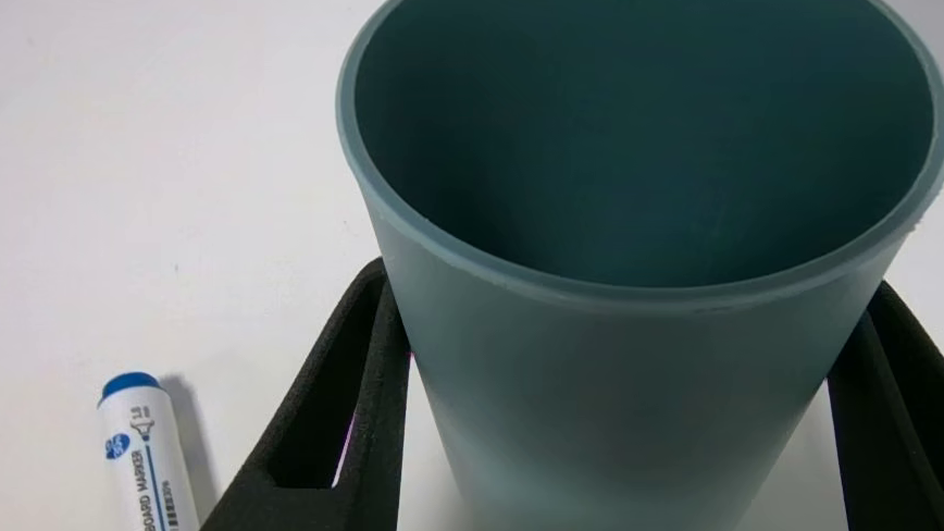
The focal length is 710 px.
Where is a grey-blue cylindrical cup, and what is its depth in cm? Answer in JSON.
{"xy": [646, 112], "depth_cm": 12.8}
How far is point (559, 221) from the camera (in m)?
0.145
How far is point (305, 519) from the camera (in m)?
0.076
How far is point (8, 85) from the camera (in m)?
0.297
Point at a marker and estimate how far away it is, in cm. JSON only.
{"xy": [144, 455], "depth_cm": 16.6}
